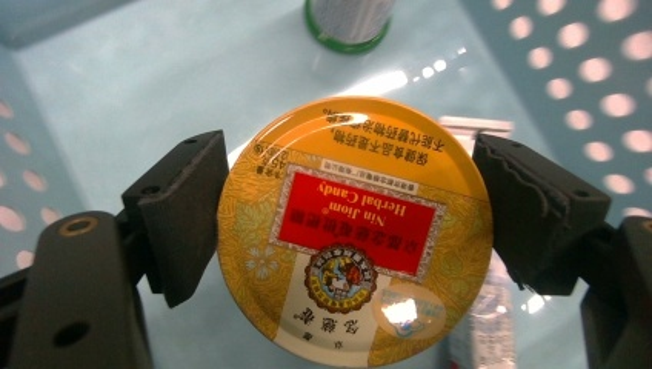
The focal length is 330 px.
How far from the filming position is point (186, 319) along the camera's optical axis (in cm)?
13.1

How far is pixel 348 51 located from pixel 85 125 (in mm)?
116

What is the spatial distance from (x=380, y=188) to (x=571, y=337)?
13.1 cm

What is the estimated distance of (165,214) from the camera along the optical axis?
0.067 metres

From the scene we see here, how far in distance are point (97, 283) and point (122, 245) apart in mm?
11

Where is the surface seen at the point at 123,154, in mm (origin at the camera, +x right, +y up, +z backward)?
(-84, 12, -137)

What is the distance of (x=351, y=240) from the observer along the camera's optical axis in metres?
0.079

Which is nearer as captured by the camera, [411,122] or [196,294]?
[411,122]

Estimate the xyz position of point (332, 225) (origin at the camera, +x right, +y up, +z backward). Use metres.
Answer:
(0.002, -0.010, -0.079)

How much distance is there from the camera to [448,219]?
0.080 m

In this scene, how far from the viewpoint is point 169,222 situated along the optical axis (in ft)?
0.223

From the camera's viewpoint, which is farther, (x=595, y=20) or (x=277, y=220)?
(x=595, y=20)

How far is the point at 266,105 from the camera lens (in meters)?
0.145

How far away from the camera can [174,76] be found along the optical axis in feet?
0.472

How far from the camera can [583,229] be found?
0.067m

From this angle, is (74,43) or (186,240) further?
(74,43)

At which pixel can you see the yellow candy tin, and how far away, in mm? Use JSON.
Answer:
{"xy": [354, 231], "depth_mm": 79}

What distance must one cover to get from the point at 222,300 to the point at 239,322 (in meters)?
0.011
